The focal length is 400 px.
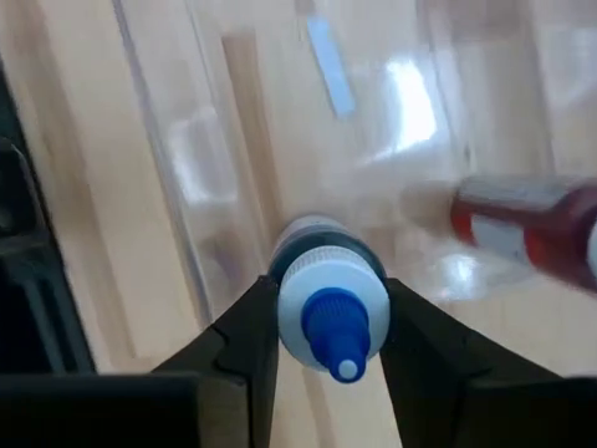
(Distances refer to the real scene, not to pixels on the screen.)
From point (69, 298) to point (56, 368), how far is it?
0.04 metres

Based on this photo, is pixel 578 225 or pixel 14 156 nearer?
pixel 578 225

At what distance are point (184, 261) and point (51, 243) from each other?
0.06 metres

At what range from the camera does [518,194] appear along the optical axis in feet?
0.48

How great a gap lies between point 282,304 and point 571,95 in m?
0.18

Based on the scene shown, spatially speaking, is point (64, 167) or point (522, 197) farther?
point (64, 167)

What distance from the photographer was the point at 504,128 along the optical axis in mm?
189

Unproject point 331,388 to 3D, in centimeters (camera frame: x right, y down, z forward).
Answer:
(1.6, 8.2, 20.0)

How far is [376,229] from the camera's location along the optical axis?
0.629 ft

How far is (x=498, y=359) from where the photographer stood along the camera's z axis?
64 mm

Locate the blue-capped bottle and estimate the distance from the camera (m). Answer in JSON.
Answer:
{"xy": [320, 310], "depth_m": 0.084}

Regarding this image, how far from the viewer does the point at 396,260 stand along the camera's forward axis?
0.19m

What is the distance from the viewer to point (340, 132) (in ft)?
0.61

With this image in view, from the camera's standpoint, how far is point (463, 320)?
0.655 ft

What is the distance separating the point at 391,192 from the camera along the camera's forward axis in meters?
0.19

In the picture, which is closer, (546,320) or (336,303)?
(336,303)

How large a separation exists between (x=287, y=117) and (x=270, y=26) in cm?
4.0

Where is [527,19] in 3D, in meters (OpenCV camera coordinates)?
(0.104, -0.093, 0.184)
